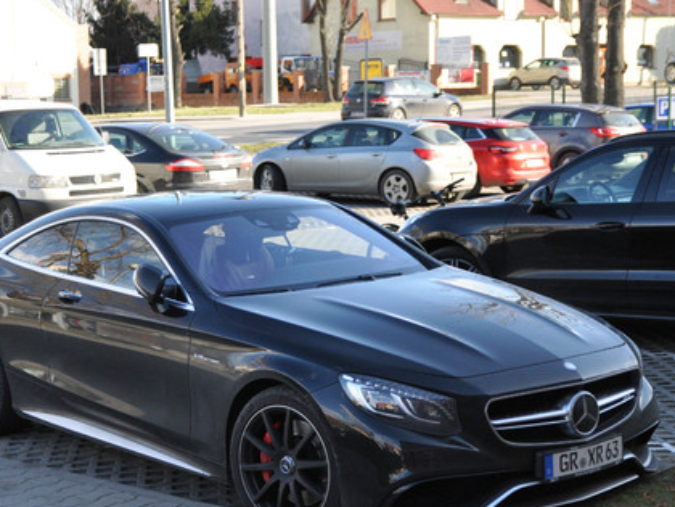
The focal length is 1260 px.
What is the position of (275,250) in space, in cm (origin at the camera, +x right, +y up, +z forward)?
(-33, 2, 664)

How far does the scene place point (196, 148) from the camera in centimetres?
2019

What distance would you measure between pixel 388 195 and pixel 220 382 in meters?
15.4

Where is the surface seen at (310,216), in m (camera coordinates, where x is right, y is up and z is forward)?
(-0.15, 0.21, 7.09)

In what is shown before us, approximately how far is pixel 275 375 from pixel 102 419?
1463mm

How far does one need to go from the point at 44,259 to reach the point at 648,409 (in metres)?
3.48

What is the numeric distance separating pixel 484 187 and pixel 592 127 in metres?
3.10

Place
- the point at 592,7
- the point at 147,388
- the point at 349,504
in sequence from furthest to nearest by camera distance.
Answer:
the point at 592,7, the point at 147,388, the point at 349,504

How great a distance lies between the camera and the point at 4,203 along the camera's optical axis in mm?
17593

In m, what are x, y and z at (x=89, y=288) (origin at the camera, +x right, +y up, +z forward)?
(-1.35, -0.19, 6.79)

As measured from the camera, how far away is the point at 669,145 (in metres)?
9.71

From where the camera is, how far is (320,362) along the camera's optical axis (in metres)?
5.51

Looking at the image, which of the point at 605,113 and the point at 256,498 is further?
the point at 605,113

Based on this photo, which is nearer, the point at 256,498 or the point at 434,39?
the point at 256,498

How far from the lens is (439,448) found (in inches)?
206

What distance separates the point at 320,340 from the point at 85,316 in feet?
5.55

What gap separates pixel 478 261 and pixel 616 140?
5.04 feet

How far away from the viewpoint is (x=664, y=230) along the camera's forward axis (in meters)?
9.55

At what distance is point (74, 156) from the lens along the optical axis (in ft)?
57.9

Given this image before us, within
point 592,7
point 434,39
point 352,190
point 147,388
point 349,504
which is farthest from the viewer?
point 434,39

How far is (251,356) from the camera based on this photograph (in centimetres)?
574

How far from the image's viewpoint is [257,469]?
5.71 m
